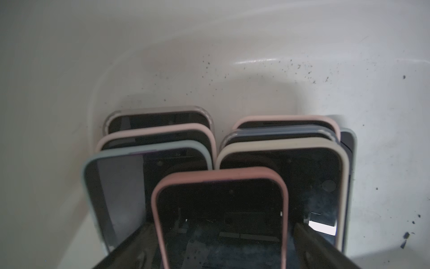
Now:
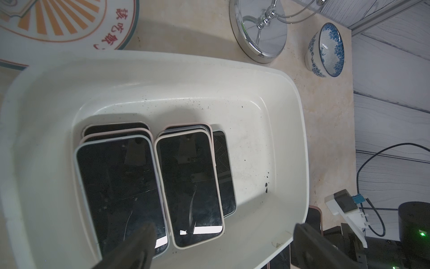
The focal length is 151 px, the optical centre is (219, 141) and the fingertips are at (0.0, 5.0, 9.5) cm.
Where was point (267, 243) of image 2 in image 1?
out of view
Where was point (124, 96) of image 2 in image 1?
[171, 57]
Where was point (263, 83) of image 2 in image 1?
out of view
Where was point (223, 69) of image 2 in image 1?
out of view
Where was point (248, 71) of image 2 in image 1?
out of view
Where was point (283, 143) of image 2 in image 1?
out of view
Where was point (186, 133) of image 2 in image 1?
[293, 148]
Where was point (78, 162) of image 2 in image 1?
[88, 190]
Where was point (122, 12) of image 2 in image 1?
out of view
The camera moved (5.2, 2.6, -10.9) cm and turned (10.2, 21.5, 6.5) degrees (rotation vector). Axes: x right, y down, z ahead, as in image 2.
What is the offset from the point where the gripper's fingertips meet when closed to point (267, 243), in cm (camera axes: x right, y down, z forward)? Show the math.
Same point in image 1: out of view, so can't triangulate
Depth by eye ≈ 26.0 cm
Right of the camera ≈ 8.2 cm
Down from the camera ≈ 16.4 cm
Offset = (right, down, depth) − fingertips = (8.2, 16.4, 26.0) − (0.0, 5.0, 9.5) = (8.2, 11.4, 16.5) cm
Would closing now pinch that exact spot? no
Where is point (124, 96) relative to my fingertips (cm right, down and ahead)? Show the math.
Same point in image 1: (171, 57)
Lens distortion: small
Corrected for the turn = (171, 57) rotated by (-10.2, -21.5, -6.5) degrees = (94, 85)
Disparity in x = 94 − 124 = -30 px
Pixels from centre = 94 − 219 = -125 px
Depth = (focal length × move right − pixels from centre × move ahead) / disparity = (151 × 5.2 − (-125) × (-10.9)) / (-30) = (785.2 − 1362.5) / (-30) = -577.3 / (-30) = 19.2 cm
Right of the camera ≈ -12.2 cm
Down from the camera ≈ -5.4 cm
Offset = (right, down, depth) − fingertips = (-12.2, -5.4, 19.2) − (0.0, 5.0, 9.5) = (-12.2, -10.4, 9.7) cm
Would closing now pinch that exact spot? no
